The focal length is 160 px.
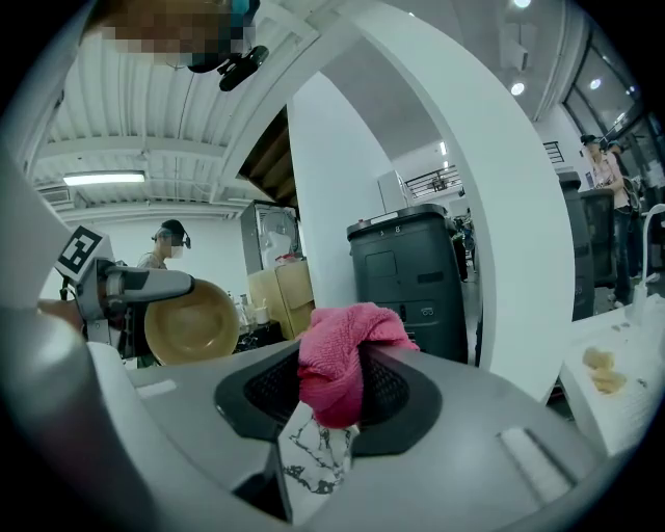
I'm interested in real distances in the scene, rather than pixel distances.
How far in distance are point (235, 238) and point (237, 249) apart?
26.0cm

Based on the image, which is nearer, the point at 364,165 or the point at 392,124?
the point at 364,165

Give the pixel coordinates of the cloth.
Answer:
(340, 358)

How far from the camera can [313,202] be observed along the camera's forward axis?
0.968 m

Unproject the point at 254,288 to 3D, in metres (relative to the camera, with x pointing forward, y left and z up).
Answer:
(1.118, 0.597, -0.200)

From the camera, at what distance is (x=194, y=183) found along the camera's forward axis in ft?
6.465

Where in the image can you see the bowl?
(193, 322)

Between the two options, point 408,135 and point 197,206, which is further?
point 408,135

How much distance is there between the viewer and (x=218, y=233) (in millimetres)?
2816

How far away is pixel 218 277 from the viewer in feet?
8.828

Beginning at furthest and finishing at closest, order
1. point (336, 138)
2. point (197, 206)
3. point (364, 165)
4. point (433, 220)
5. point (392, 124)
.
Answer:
point (392, 124) > point (197, 206) > point (364, 165) > point (336, 138) > point (433, 220)

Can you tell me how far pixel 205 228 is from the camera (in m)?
2.627

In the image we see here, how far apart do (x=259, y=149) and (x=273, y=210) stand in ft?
3.253

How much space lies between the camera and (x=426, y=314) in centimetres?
63.8

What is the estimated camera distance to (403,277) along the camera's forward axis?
690mm

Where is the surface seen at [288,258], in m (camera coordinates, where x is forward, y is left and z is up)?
(1.396, 0.396, 0.039)

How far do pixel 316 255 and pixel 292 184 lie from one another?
173.2 cm

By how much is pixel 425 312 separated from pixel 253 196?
3.325 m

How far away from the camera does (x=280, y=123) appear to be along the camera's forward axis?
138.2 cm
